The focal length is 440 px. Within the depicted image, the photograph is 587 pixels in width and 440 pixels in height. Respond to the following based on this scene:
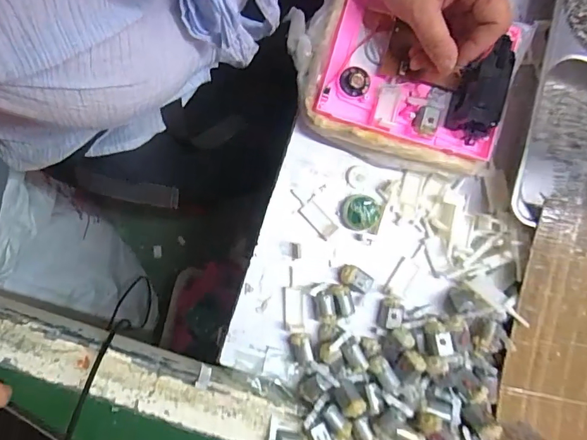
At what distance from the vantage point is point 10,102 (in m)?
0.239

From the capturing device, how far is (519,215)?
1.454ft

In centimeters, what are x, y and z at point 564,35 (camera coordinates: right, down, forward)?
(24.5, -17.5, 45.0)

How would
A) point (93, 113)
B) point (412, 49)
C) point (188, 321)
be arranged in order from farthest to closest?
point (188, 321)
point (412, 49)
point (93, 113)

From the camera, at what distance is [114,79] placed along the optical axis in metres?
0.248

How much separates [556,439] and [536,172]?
9.51 inches

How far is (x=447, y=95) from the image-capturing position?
437mm

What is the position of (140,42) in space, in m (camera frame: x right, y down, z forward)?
(-0.094, -0.109, 0.244)

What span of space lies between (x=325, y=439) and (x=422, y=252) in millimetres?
195

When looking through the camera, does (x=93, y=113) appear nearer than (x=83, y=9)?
No

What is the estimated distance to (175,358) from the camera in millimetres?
424

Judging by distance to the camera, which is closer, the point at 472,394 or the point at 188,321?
the point at 472,394

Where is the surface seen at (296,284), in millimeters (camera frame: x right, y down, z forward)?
(-2, 61, 436)

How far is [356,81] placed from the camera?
16.11 inches

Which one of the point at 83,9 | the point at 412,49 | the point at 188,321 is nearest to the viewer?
the point at 83,9

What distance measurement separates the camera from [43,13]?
7.31 inches

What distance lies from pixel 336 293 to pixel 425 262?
99 mm

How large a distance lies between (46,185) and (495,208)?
2.163ft

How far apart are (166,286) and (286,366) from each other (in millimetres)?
679

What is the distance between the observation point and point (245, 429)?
410 mm

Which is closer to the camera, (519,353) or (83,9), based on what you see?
(83,9)

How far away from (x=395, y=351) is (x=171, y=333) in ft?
1.726

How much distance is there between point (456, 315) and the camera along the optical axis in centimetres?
44.9
